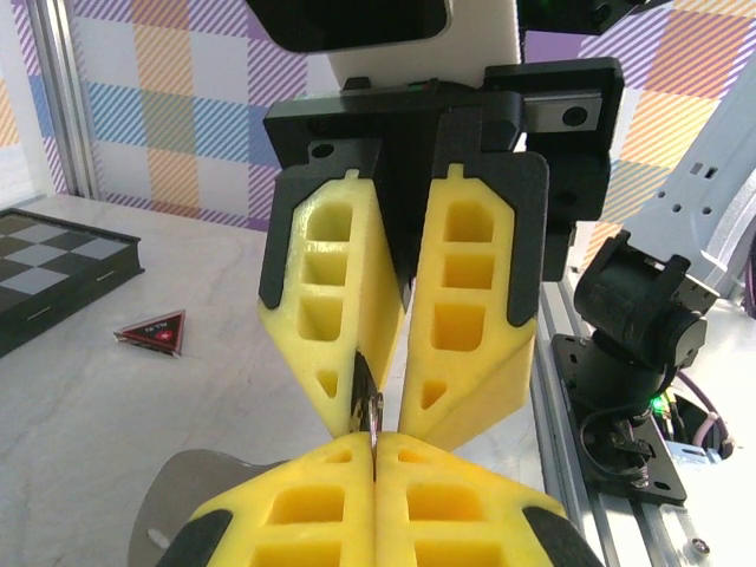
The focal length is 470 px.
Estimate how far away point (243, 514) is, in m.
0.064
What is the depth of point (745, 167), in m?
0.298
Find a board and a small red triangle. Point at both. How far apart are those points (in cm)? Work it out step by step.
Board: at (59, 265), depth ≈ 45.3 cm
Small red triangle: at (161, 333), depth ≈ 42.8 cm
Difference across the image ≈ 13.0 cm
Depth difference = 45.3 − 42.8 = 2.5 cm
Distance = √(difference across the image² + depth difference²) = √(13.0² + 2.5²) = 13.2 cm
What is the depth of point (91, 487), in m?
0.294
